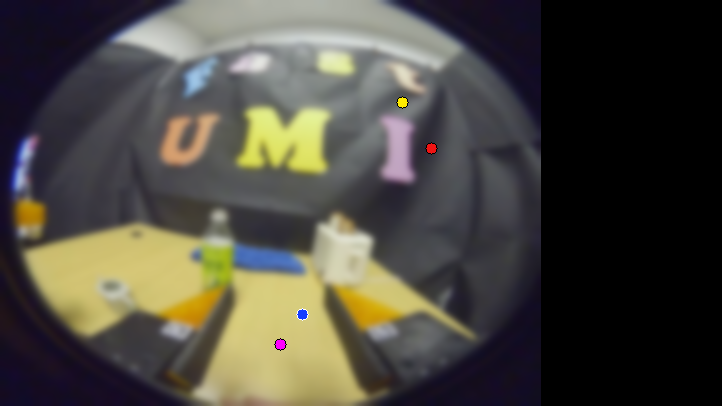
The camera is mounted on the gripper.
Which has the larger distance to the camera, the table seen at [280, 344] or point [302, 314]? point [302, 314]
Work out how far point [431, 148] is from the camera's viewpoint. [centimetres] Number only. 47.5
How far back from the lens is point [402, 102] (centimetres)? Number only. 51.9
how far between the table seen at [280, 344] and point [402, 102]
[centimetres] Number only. 101.2
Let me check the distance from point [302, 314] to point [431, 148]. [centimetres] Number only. 79.4
